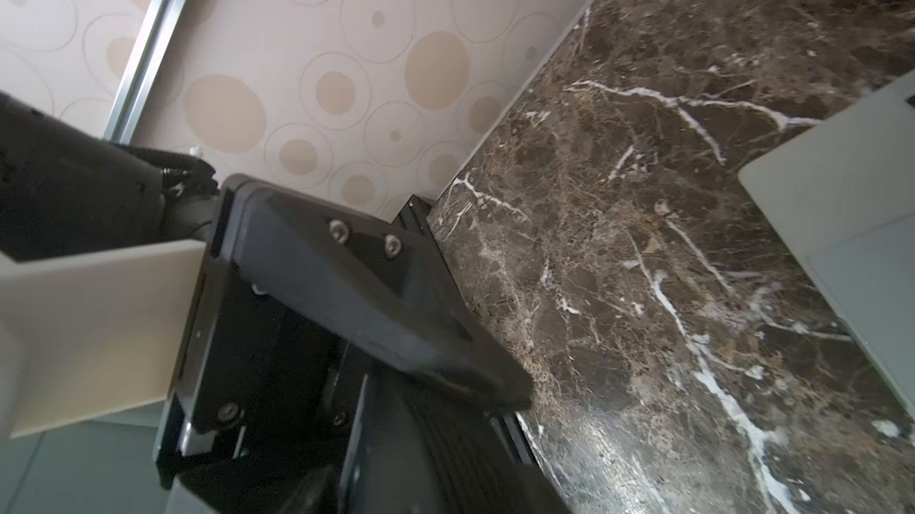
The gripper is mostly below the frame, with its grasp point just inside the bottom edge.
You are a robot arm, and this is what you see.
Along its own axes, the gripper should go toward the silver laptop at column 869, row 190 by 290 millimetres to the right and 16 millimetres up.
Seen from the camera, the silver laptop at column 869, row 190 lies at a depth of 255 millimetres.
